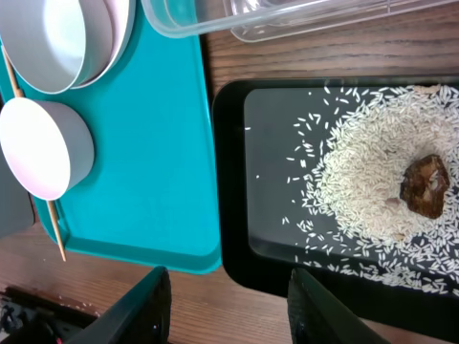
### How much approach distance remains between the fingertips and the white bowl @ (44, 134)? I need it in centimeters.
26.8

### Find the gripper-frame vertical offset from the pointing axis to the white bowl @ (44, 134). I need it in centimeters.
down 3.8

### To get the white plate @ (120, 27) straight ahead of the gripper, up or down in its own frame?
up

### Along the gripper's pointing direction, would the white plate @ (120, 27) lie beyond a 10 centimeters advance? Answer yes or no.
Yes

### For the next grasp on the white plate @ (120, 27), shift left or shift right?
left

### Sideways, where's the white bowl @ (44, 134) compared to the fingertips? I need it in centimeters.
left 21.3

